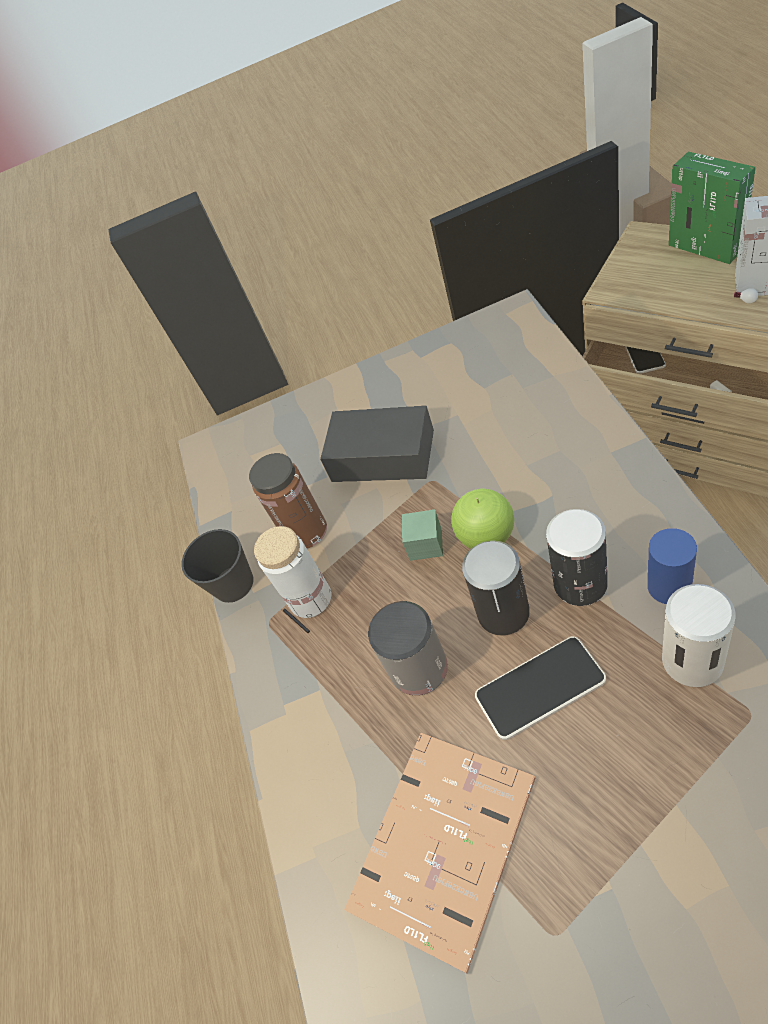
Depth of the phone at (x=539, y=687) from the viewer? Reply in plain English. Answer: The range from the camera to the phone at (x=539, y=687) is 89.3 centimetres.
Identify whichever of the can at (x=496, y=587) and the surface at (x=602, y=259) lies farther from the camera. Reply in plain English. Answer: Of the can at (x=496, y=587) and the surface at (x=602, y=259), the one with the larger depth is the surface at (x=602, y=259).
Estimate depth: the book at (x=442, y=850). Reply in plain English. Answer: Along the camera's viewing axis, the book at (x=442, y=850) is 81.4 centimetres out.
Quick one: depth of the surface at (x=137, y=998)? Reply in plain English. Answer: Looking through the camera, the surface at (x=137, y=998) is about 168.6 centimetres away.
